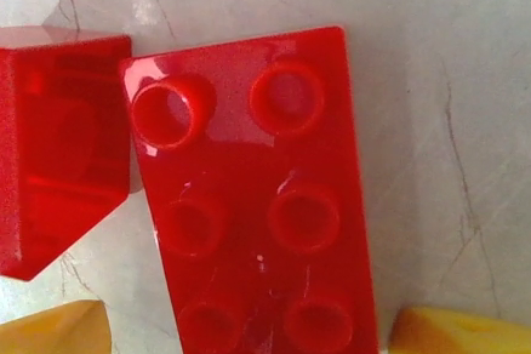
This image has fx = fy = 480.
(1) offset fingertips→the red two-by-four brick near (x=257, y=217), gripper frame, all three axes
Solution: 0.0 inches to the left, 1.3 inches up, 0.4 inches back
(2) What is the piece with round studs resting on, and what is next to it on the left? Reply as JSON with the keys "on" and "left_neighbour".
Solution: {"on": "grey surface with thin dark cracks or veins", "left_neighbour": "red piece with a slanted edge"}
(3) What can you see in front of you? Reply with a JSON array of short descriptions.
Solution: ["red toy brick with round studs", "red piece with a slanted edge", "yellow shape at the bottom left corner", "yellow shape at the bottom right corner", "grey veined surface"]
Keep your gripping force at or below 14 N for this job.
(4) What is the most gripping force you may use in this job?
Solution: You may use at most 14 N of gripping force.
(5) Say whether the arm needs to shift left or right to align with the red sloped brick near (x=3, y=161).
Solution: left
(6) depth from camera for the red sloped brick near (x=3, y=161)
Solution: around 2.4 inches
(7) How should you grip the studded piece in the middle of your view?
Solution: Close your jaws on its two long, flat sides and lift it straight up, without pushing against the piece on its left.
